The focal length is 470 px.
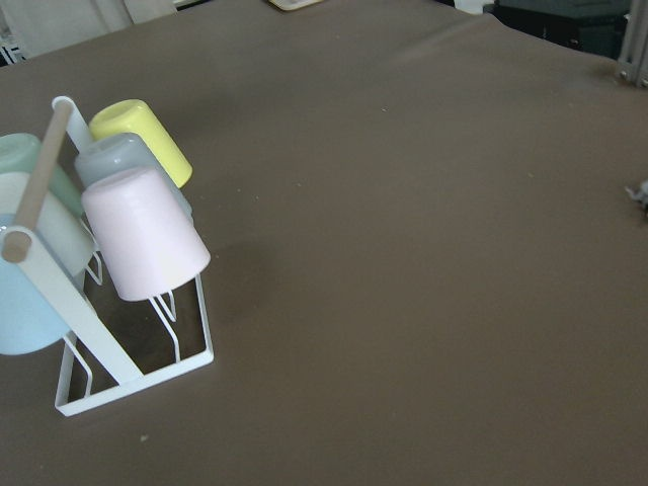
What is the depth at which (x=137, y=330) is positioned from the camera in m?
0.430

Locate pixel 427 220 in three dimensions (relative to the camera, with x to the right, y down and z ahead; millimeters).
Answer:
(97, -20, 444)

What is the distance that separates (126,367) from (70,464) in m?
0.082

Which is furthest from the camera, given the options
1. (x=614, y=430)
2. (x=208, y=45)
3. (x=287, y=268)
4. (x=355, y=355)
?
(x=208, y=45)

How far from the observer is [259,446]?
329 mm

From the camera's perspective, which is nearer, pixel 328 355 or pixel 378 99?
pixel 328 355

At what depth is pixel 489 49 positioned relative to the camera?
64.4 cm

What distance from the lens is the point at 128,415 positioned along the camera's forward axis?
1.219 ft

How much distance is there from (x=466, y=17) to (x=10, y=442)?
0.782 meters

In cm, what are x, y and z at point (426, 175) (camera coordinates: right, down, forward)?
(10.6, -6.9, 48.9)

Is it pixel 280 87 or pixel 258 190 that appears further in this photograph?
pixel 280 87

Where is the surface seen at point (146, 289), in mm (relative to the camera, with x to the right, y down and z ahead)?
(-129, 34, 339)

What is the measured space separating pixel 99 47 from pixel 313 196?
853 millimetres

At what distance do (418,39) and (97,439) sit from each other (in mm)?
663

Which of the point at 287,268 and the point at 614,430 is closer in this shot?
the point at 614,430

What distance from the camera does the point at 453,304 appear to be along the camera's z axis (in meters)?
0.373

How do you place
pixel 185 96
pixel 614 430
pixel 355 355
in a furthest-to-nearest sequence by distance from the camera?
pixel 185 96
pixel 355 355
pixel 614 430

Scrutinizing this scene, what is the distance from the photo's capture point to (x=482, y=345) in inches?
13.50

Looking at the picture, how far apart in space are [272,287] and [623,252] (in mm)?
292

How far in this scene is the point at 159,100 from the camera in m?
0.783

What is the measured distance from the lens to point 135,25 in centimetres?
112.2

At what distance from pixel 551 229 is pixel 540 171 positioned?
0.259 feet

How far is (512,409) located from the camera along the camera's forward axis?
1.006ft
